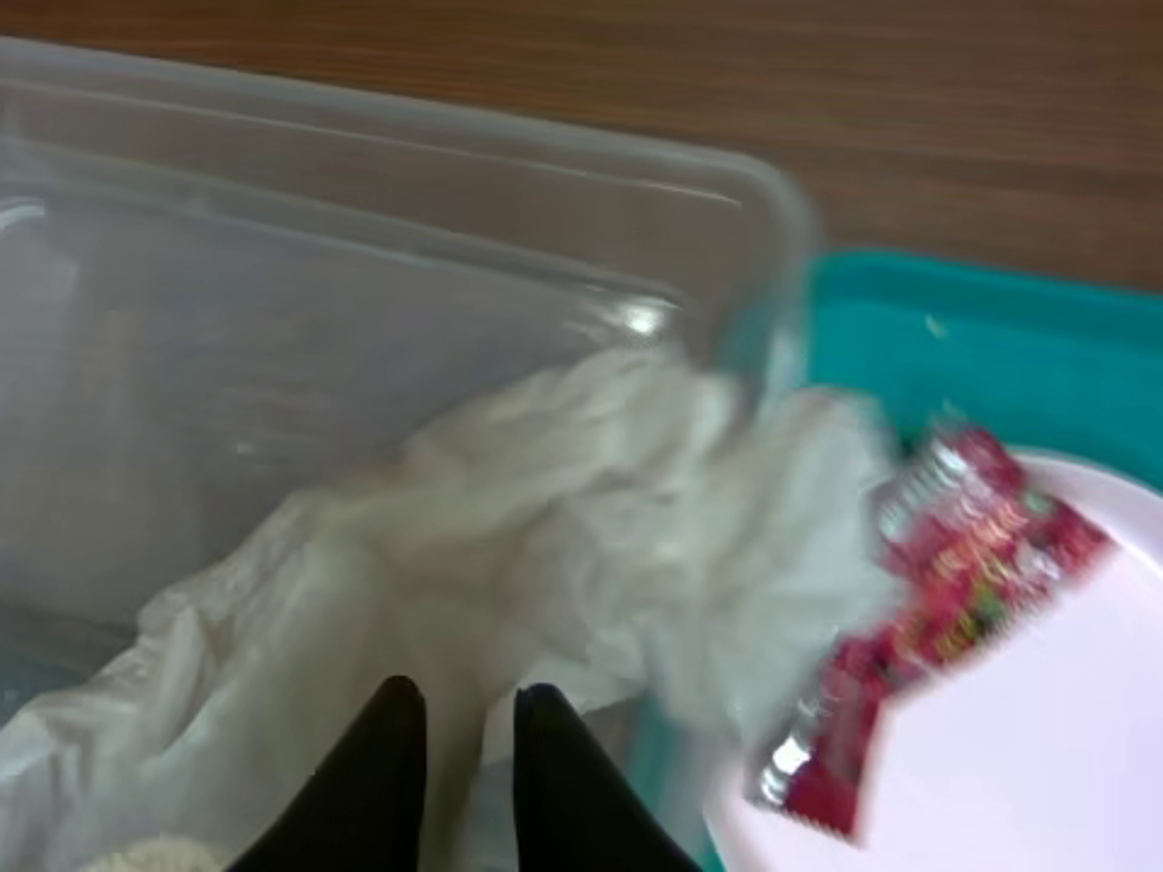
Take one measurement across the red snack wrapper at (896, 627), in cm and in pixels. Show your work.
True size ≈ 12.9 cm
Edges: (751, 793), (1026, 480)
Apparent size = √((1026 − 751)² + (793 − 480)²) = 417 px
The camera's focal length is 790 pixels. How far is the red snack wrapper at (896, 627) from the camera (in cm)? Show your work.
Distance from the camera = focal length × true size / apparent size = 790 × 12.9 / 417 = 24.4 cm
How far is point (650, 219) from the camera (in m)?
0.241
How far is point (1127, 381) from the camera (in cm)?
26.9
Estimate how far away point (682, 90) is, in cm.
29.6
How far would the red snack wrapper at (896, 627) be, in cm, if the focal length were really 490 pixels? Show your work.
Distance from the camera = focal length × true size / apparent size = 490 × 12.9 / 417 = 15.2 cm
